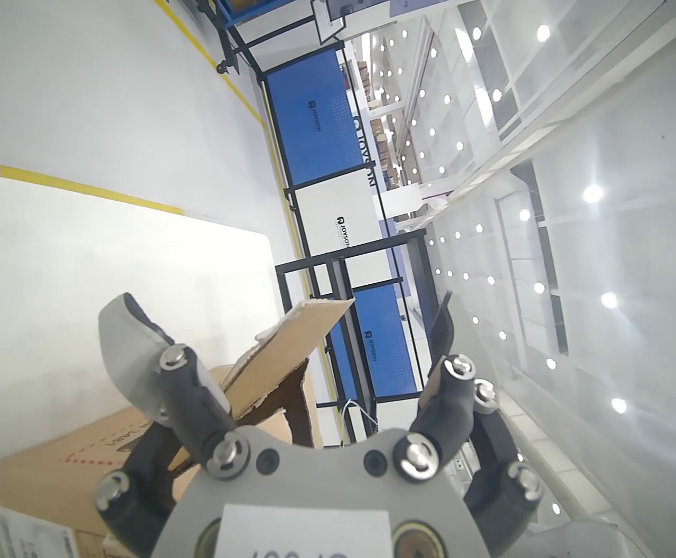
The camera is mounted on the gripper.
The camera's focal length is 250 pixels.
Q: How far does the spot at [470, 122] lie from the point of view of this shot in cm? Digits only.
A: 424
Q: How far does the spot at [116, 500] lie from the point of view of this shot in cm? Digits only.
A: 6
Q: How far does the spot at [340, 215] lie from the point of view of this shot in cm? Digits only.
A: 307
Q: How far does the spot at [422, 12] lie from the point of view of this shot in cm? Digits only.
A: 264
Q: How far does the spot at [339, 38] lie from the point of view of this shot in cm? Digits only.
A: 277
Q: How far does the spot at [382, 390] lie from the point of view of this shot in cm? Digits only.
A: 319
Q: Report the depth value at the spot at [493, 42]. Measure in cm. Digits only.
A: 352
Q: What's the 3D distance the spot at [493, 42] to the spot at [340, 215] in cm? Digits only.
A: 376
